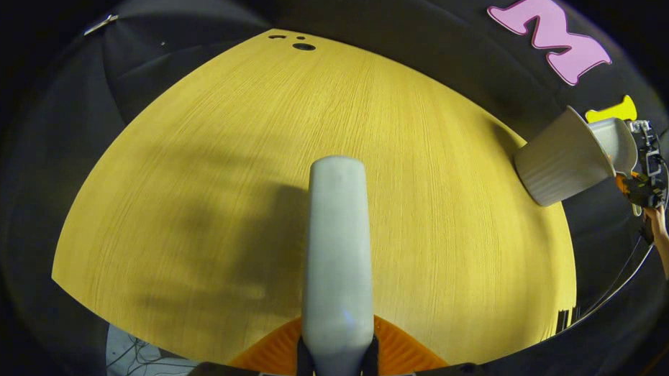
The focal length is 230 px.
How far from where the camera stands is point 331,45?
491mm

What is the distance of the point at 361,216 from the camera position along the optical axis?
131 millimetres

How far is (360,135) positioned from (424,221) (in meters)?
0.153

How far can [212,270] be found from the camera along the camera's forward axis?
16.2 cm

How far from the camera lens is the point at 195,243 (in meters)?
0.170

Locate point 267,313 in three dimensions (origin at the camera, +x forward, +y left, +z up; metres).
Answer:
(0.155, 0.056, -0.114)

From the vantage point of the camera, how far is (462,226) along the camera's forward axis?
0.895ft

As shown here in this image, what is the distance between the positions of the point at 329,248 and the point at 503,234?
0.333m

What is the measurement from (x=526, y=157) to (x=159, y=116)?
2.398ft

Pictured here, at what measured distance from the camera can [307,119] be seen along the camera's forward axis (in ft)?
0.970

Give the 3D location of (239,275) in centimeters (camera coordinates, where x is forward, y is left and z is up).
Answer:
(16.7, 8.0, -8.1)

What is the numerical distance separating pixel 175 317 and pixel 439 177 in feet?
1.196

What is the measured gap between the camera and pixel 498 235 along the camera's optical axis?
28.9 cm

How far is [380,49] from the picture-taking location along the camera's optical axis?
1.692ft

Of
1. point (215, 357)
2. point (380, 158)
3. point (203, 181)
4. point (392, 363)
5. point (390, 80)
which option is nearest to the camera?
point (392, 363)

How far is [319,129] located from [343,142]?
0.038 metres

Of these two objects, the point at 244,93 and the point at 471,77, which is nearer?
the point at 244,93

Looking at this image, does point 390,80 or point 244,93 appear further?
point 390,80

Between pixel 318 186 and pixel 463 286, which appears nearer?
pixel 318 186

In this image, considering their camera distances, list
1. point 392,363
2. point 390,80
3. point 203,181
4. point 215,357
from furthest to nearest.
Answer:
1. point 390,80
2. point 203,181
3. point 215,357
4. point 392,363

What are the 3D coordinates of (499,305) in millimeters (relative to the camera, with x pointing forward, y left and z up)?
(220, -235, -177)

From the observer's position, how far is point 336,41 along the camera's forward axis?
0.523 metres

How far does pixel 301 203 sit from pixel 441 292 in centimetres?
18.9
